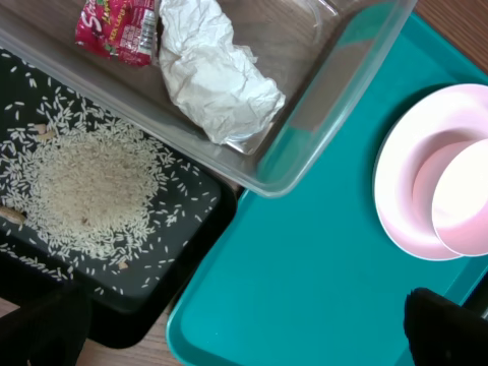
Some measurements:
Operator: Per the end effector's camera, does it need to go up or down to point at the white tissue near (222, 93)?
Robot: up
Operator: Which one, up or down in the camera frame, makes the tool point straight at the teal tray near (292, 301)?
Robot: down
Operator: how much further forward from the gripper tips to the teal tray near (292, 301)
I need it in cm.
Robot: approximately 19.8 cm
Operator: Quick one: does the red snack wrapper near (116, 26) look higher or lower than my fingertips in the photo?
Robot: higher
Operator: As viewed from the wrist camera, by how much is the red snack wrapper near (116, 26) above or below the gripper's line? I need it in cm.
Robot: 7.0 cm up
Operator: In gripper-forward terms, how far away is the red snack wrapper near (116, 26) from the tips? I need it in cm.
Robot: approximately 21.4 cm
